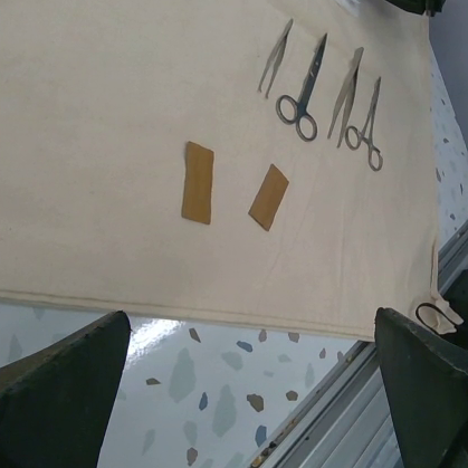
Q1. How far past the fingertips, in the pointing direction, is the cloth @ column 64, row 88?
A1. The cloth @ column 64, row 88: 17.0 centimeters.

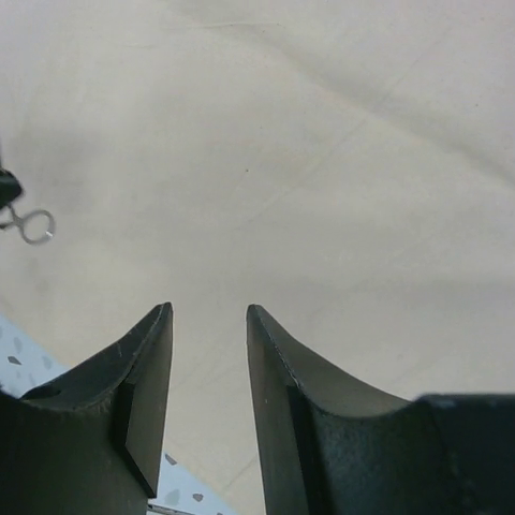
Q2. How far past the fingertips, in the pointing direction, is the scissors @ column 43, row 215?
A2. The scissors @ column 43, row 215: 18.6 centimeters.

